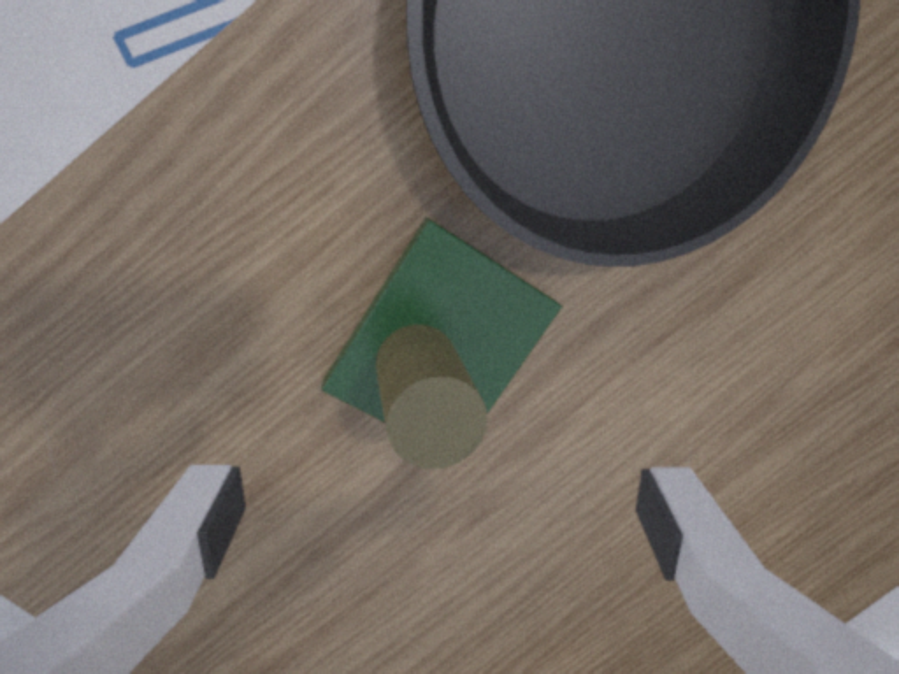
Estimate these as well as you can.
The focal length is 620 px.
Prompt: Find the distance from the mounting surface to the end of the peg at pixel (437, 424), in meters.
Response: 0.045

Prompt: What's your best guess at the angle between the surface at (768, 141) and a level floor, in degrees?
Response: 73

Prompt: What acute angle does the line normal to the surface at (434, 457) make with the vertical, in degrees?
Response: 0

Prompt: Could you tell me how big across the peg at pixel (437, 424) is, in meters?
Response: 0.027

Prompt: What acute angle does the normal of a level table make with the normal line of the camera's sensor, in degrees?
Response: 21

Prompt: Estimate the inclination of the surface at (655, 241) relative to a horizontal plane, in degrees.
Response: 81

